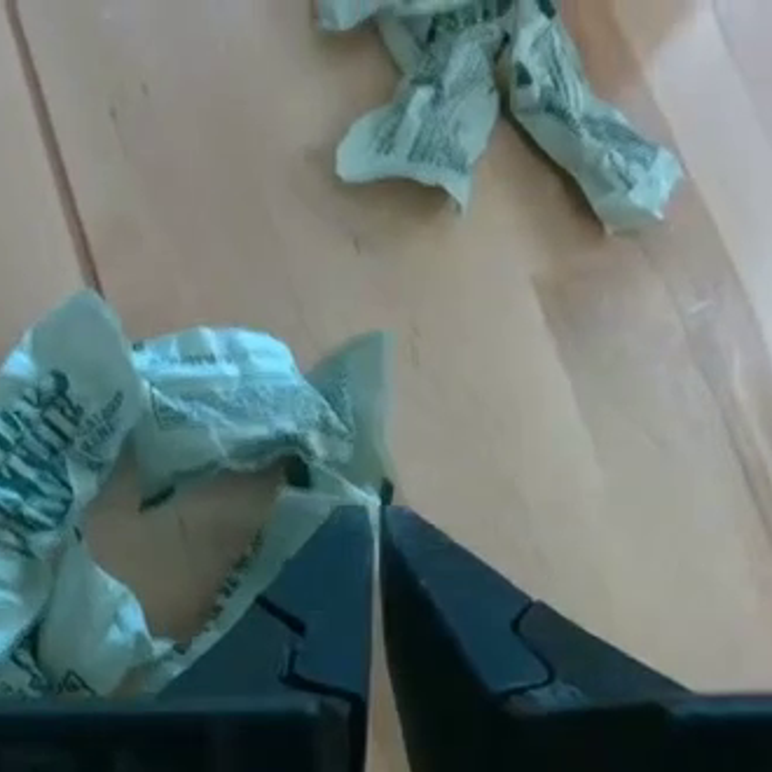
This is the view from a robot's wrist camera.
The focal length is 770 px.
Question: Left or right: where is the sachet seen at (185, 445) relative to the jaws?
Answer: That's left.

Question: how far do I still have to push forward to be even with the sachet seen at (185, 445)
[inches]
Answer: 0.4 inches or so.

